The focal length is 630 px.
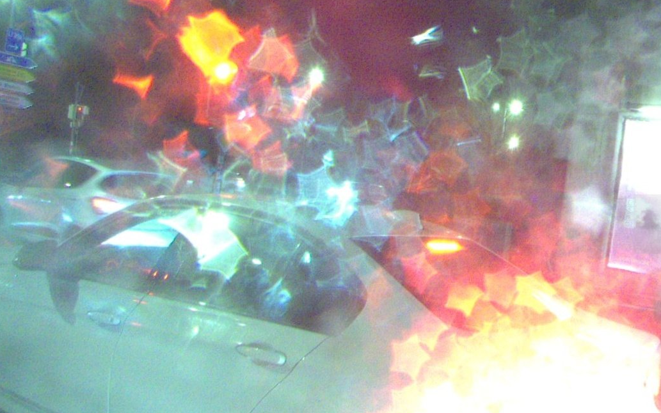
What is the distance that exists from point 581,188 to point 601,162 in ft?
1.88

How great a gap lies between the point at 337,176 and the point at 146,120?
23.8 metres

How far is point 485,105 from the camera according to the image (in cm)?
3673

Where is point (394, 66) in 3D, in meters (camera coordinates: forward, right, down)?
(28.87, 2.98, -6.21)

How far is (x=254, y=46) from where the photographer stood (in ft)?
210

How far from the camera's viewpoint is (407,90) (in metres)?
30.1

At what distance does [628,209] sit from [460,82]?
2714cm

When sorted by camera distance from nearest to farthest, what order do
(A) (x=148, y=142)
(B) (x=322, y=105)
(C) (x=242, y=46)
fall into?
(A) (x=148, y=142) → (C) (x=242, y=46) → (B) (x=322, y=105)

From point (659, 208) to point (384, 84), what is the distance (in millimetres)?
19630

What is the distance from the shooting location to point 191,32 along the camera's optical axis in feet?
217

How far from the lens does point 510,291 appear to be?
301 centimetres

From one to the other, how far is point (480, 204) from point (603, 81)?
5635 mm

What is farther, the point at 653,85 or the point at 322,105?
the point at 322,105

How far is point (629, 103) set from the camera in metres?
10.2

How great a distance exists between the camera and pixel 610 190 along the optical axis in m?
10.4

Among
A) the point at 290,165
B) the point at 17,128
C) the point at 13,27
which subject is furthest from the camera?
the point at 290,165

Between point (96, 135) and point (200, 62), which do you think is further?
point (200, 62)

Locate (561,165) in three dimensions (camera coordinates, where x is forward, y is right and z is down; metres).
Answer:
(15.57, 5.94, -1.00)

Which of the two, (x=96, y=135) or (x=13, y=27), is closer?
(x=13, y=27)

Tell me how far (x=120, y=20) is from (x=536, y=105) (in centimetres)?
4022

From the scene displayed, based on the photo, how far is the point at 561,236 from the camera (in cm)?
1263

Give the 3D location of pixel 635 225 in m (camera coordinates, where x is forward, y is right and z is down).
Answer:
(9.97, 5.12, 0.30)

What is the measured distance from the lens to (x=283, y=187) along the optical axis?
211 feet
